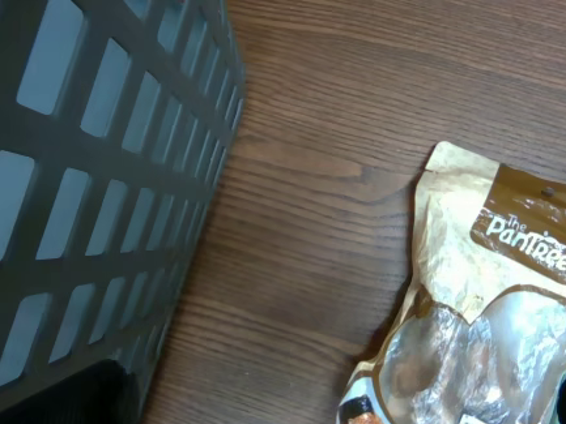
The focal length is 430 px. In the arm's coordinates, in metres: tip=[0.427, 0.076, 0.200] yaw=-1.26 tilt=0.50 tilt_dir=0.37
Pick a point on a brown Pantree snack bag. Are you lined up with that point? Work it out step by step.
Brown Pantree snack bag: at (543, 256)
Going straight down, the gripper lands at: (340, 297)
Error right in the picture ≈ 0.125 m
Error up in the picture ≈ 0.030 m
Picture right, in the arm's axes = (cos(yaw), sin(yaw)) = (cos(-1.26), sin(-1.26)) = (0.306, -0.952)
Picture up, in the arm's axes = (-sin(yaw), cos(yaw)) = (0.952, 0.306)
Move = error right × picture right + error up × picture up = 0.125 × (0.306, -0.952) + 0.030 × (0.952, 0.306) = (0.067, -0.110) m
Target = tip + move = (0.427, 0.076) + (0.067, -0.110) = (0.494, -0.034) m
Distance to move = √(0.067² + (-0.110)²) = 0.129 m
Lined up (within 0.02 m)? 0.129 ≥ 0.02, so no
